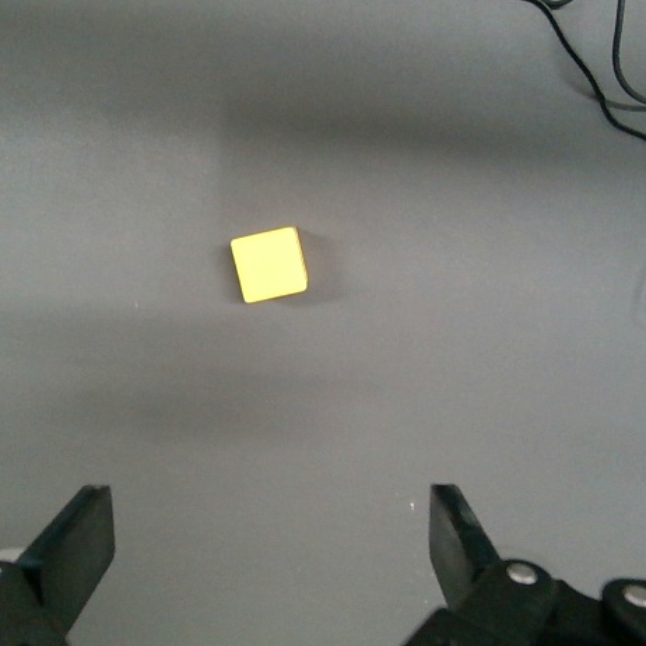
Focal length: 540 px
Is the yellow block's width bigger than 0.1 m? Reply YES or NO. -> NO
please estimate depth for the yellow block
Answer in m. -> About 0.414 m
